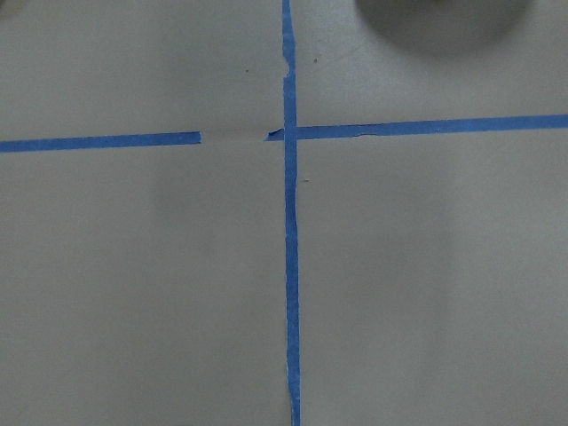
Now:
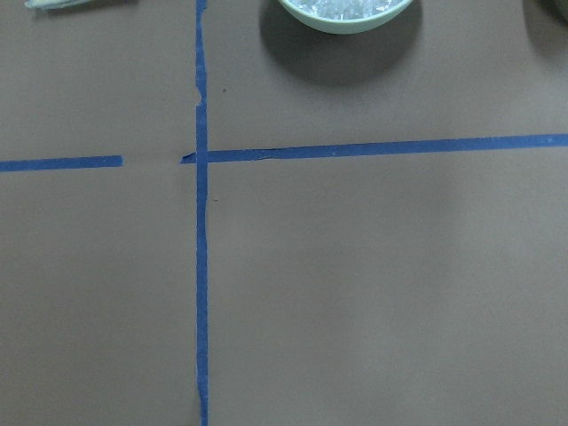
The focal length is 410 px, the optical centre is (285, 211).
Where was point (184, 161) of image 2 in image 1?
[270, 137]
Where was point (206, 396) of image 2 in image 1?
[298, 397]
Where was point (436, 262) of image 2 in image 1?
[556, 249]
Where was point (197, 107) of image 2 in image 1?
[284, 79]
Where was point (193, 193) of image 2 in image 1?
[280, 174]
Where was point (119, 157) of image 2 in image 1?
[197, 134]
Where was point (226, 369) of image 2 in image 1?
[320, 367]
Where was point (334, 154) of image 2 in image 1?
[439, 131]
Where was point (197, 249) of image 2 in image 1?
[286, 235]
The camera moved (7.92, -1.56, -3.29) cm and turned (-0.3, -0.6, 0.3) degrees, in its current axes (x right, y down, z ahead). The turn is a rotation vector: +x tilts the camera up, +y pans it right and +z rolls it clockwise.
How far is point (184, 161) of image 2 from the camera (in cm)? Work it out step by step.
Same point in image 1: (270, 137)
Lens distortion: small
Corrected for the turn = (270, 137) rotated by (0.3, 0.6, -0.3) degrees = (274, 135)
Parallax in x = 274 - 184 = 90 px
Pixels from centre = 274 - 285 = -11 px
Depth = (focal length * move right - pixels from centre * move ahead) / parallax = (410 * 7.92 - (-11) * (-3.29)) / 90 = (3247.2 - 36.19) / 90 = 3211.01 / 90 = 35.7 cm
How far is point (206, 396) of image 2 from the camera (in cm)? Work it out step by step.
Same point in image 1: (298, 397)
Lens distortion: small
Corrected for the turn = (298, 397) rotated by (0.3, 0.6, -0.3) degrees = (303, 394)
Parallax in x = 303 - 206 = 97 px
Pixels from centre = 303 - 285 = 18 px
Depth = (focal length * move right - pixels from centre * move ahead) / parallax = (410 * 7.92 - 18 * (-3.29)) / 97 = (3247.2 - (-59.22)) / 97 = 3306.42 / 97 = 34.1 cm
